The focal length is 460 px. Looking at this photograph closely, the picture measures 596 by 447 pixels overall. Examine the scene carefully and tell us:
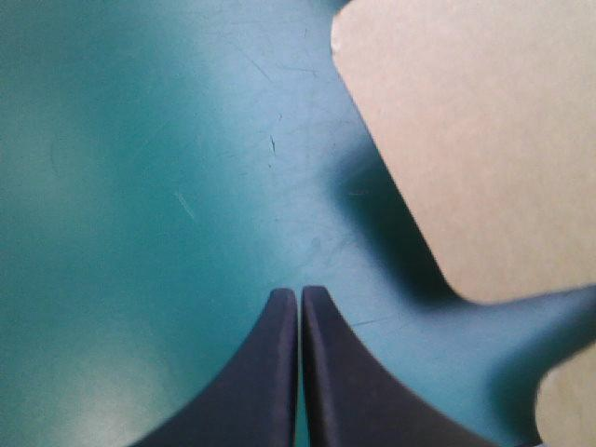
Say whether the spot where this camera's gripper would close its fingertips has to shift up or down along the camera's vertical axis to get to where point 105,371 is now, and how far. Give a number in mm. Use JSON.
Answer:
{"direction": "down", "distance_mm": 43}

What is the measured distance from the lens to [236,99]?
0.24m

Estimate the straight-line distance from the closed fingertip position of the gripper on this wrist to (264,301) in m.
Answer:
0.10

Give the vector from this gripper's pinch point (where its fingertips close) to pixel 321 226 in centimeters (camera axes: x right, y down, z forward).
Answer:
(1.2, -1.9, 10.4)

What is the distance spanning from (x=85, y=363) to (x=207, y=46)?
169 millimetres

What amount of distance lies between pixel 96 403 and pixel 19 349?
0.04m

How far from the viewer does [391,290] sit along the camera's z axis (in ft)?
0.71

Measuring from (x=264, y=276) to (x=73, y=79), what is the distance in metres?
0.15

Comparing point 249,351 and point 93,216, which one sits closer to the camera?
point 249,351

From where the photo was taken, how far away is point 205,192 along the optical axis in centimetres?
22.8

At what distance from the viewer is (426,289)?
217 mm

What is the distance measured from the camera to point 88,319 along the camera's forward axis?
0.21m

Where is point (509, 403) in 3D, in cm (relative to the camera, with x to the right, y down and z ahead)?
(9.4, 8.9, 20.3)

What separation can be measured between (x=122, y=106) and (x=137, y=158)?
0.03 meters

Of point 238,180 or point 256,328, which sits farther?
point 238,180

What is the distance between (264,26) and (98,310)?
0.17 m

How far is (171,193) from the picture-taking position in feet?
0.75

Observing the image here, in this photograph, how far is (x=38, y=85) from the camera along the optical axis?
244mm

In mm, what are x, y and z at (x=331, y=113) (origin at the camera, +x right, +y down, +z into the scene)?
(20, -46, 242)

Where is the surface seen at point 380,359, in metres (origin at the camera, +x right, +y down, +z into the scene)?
(0.039, 0.071, 0.207)

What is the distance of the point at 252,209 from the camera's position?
0.23 m

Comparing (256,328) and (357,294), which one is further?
(357,294)

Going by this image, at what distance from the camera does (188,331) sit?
20.9 centimetres

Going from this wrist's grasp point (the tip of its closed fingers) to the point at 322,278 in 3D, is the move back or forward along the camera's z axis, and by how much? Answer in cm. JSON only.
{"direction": "forward", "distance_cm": 9.7}
